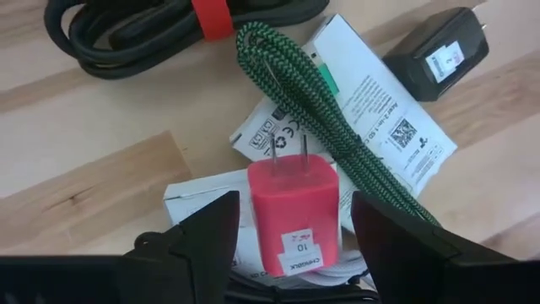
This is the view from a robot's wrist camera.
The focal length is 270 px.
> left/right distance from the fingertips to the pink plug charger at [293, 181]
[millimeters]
2 to the left
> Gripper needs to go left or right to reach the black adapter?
right
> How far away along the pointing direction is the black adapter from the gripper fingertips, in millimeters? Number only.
48
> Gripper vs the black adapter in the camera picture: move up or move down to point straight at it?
up
